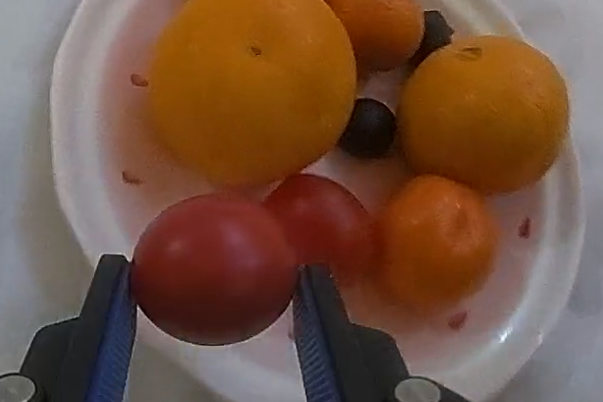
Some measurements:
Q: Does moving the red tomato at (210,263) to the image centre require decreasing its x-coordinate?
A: no
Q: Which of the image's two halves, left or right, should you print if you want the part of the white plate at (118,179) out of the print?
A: right
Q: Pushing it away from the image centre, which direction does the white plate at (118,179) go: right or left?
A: left
